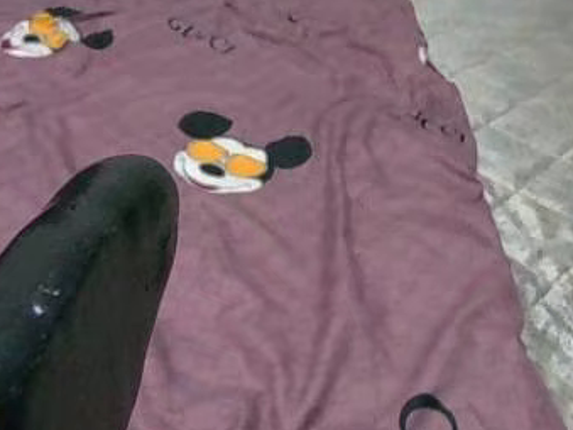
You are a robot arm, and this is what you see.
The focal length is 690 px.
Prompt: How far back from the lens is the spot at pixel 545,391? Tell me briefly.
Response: Roughly 49.1 centimeters from the viewpoint.

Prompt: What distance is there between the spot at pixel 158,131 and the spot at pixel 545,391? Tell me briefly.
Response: Best guess: 44.4 centimeters.

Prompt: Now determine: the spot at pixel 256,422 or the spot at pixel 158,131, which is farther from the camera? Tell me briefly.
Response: The spot at pixel 158,131, it's more distant.

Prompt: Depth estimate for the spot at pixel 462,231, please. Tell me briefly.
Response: Roughly 61.6 centimeters.

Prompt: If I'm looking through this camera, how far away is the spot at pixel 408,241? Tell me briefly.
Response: About 60.2 centimeters from the camera.

